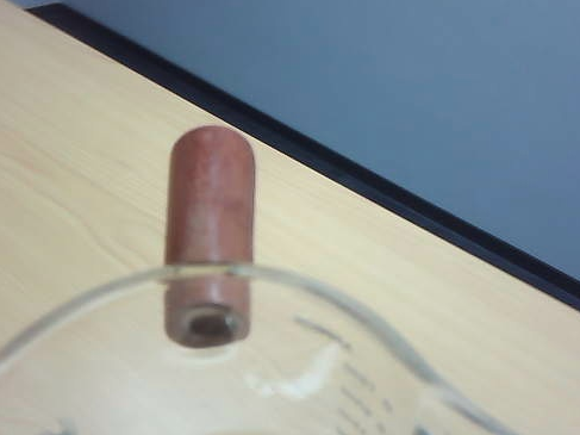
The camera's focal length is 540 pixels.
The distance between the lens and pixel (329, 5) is 165.6 cm.
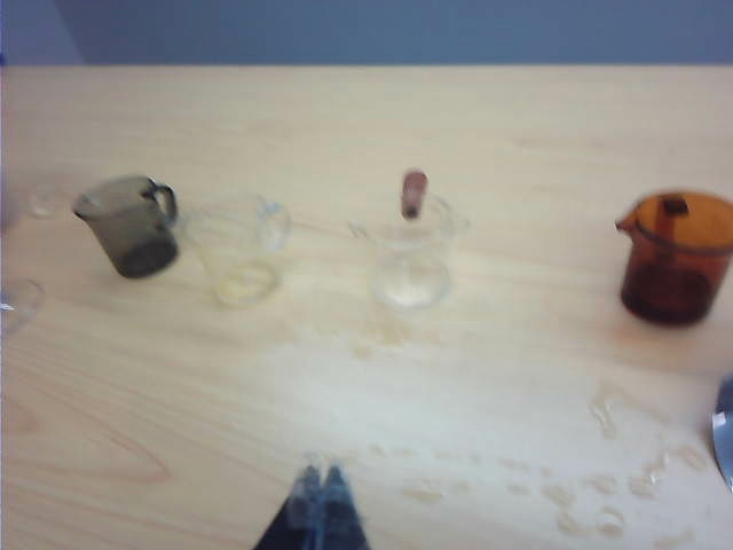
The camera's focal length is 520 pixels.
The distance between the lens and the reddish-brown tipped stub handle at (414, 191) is 37.3 cm.
